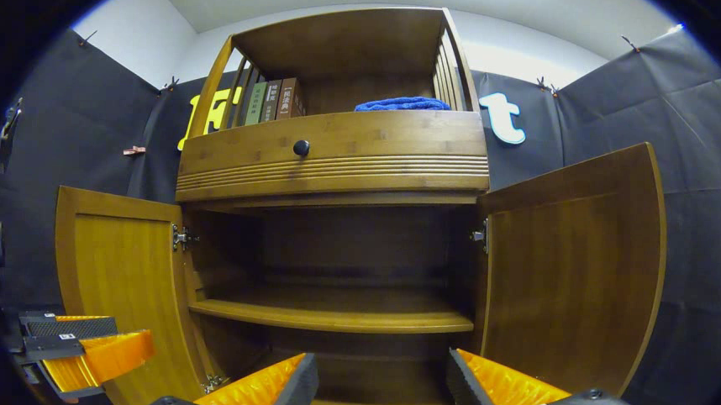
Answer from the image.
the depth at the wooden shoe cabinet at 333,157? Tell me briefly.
Looks like 41.0 centimetres.
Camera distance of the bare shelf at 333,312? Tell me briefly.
Around 44.7 centimetres.
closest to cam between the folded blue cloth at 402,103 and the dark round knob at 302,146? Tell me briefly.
It looks like the dark round knob is nearer.
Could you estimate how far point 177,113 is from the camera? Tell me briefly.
I'd say 97.5 centimetres.
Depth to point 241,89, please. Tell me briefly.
Depth: 73.4 centimetres.
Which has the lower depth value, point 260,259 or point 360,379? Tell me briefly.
Looks like point 360,379.
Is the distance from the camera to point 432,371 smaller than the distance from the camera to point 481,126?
Nope
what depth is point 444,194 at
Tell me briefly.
Depth: 38.7 centimetres.
